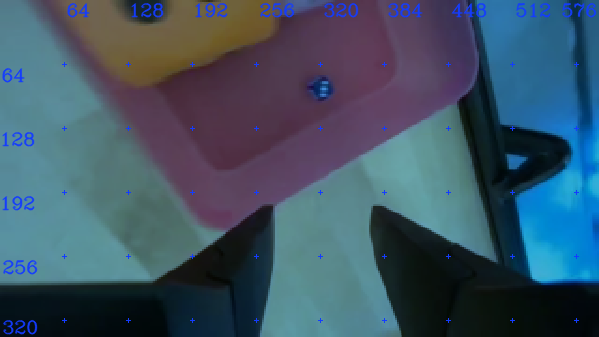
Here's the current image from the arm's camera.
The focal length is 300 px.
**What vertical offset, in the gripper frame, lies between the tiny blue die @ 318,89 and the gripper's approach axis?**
up by 1.2 inches

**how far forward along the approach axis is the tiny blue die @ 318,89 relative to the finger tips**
around 5.2 inches

